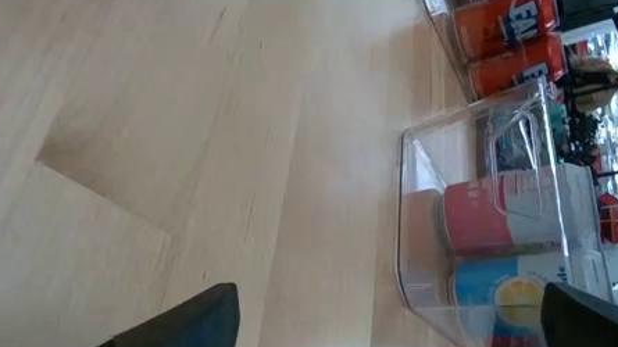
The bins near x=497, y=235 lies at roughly 15 inches from the camera.
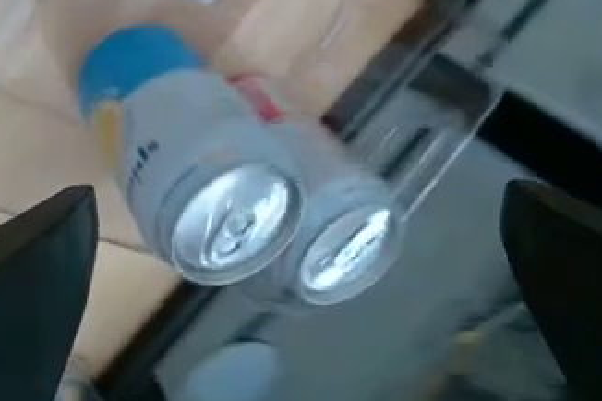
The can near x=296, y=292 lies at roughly 10 inches from the camera.
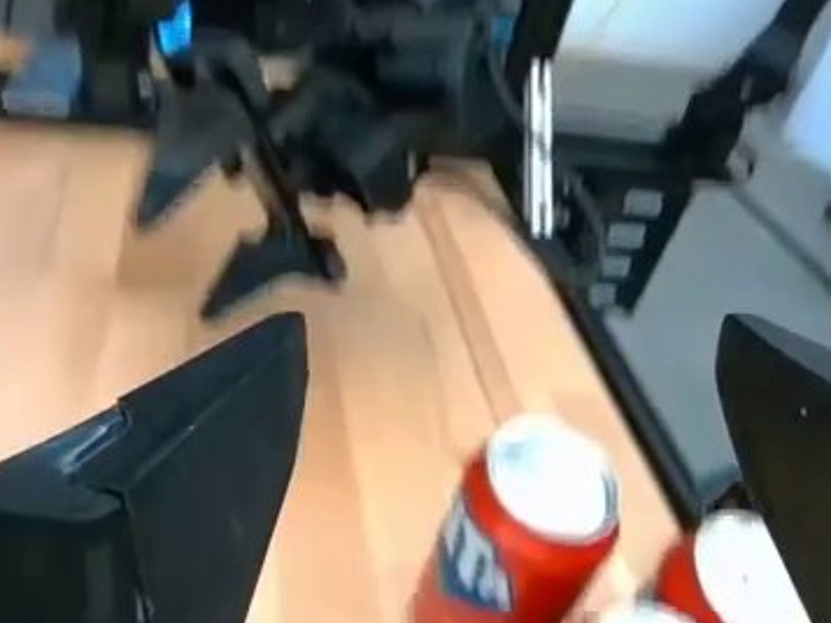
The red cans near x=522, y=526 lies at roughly 11 inches from the camera.
